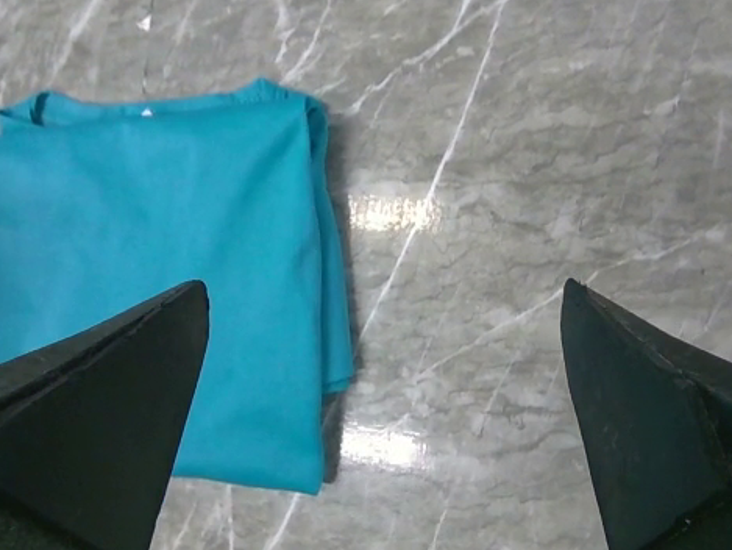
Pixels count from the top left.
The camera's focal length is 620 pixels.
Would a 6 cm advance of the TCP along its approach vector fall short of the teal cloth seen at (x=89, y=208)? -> yes
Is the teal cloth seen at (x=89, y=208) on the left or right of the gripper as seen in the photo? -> left
